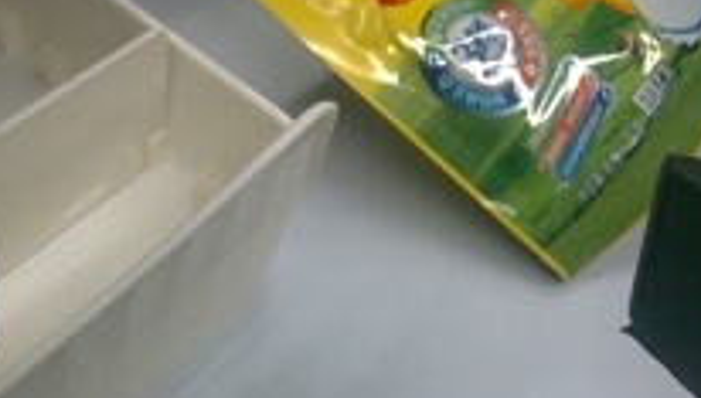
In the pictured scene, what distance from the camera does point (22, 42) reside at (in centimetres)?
25.2

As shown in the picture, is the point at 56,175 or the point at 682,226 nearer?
the point at 682,226

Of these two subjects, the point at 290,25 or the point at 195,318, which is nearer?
the point at 195,318

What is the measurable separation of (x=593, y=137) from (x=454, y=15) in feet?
0.202

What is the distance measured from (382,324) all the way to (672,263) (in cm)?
14.5

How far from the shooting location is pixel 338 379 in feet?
0.703

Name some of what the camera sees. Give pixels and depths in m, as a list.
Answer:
- pouch (515, 25): 0.252 m

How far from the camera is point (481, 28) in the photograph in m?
0.249

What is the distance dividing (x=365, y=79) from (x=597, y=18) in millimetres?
85

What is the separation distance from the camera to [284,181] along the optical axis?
162 mm

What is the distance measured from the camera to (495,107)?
24.6 cm

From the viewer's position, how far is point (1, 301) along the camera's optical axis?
0.201 metres

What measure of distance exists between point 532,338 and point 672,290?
0.503 feet

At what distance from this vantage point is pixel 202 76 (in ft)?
0.677

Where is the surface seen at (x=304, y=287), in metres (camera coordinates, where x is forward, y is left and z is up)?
(0.231, 0.015, -0.028)

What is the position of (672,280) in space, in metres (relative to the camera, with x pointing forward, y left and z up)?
(0.091, -0.037, -0.010)

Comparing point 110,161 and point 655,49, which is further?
point 655,49

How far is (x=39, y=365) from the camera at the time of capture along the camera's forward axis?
0.108m
